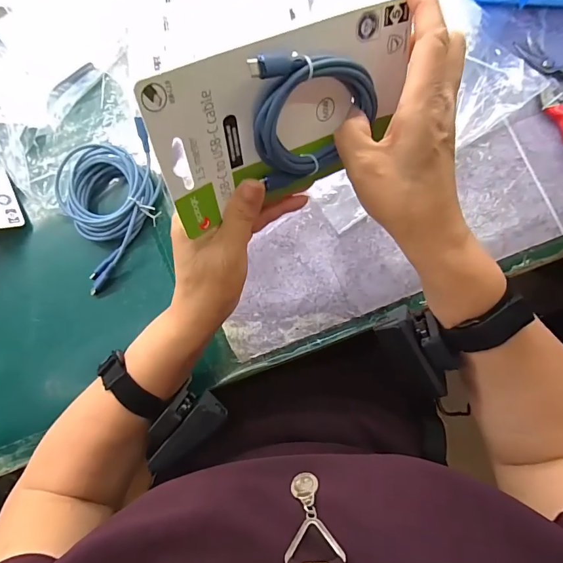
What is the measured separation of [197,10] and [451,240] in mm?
369

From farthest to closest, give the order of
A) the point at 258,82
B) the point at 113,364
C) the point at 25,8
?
the point at 25,8 → the point at 113,364 → the point at 258,82

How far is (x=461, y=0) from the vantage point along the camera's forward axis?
0.394 m

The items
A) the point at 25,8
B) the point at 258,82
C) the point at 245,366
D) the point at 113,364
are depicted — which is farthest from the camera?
the point at 25,8

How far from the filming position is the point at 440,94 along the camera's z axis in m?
0.230

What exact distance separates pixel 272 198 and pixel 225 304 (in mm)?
88

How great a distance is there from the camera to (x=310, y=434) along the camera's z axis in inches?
14.80

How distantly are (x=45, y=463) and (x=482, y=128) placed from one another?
1.622 feet

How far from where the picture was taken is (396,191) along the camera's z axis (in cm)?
23.9

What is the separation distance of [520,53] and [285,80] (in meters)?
0.308

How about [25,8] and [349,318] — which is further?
[25,8]

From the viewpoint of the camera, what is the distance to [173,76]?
200 millimetres

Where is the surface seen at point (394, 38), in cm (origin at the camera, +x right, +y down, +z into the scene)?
(7.1, -15.3, 25.5)

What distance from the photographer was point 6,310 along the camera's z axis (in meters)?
0.390

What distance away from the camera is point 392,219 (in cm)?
24.6

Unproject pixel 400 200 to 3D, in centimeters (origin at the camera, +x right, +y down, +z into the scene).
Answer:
(7.3, -4.9, 24.0)

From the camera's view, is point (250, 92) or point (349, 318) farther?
point (349, 318)

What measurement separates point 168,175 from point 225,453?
259 millimetres

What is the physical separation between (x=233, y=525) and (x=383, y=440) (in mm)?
211

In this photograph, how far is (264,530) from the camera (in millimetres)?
208

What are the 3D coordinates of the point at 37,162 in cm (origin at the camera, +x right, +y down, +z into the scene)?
(-25.9, -12.6, 40.4)

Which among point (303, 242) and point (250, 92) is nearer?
point (250, 92)

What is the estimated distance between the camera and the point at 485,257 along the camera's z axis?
25.7cm
